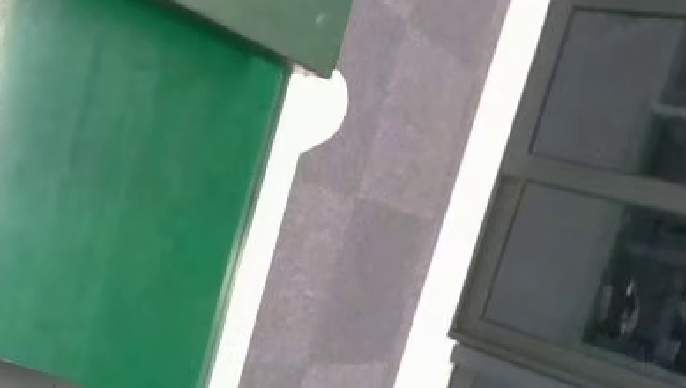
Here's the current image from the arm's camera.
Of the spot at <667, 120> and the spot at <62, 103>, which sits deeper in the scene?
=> The spot at <667, 120>.
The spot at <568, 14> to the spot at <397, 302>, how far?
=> 140 cm.
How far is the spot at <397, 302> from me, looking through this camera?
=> 308 cm.
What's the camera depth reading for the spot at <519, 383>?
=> 323 cm.
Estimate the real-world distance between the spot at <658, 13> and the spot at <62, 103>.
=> 311 cm.
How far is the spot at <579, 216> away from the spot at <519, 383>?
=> 73 cm.
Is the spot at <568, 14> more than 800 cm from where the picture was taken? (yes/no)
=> No.
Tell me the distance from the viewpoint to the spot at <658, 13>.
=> 327 cm.
